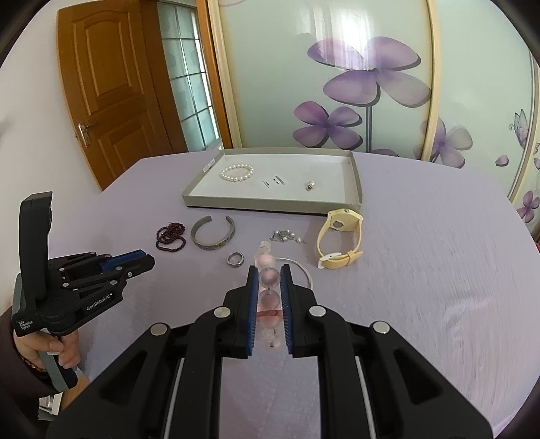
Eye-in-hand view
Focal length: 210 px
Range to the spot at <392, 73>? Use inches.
20.0 inches.
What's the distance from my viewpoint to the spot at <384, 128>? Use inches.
26.2 inches.
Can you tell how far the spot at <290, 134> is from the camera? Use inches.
31.3 inches.
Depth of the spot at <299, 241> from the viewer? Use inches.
10.6 inches.
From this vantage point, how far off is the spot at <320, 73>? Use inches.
23.5 inches.
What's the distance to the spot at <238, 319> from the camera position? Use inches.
2.9 inches.
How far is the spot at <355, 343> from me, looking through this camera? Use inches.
2.4 inches.
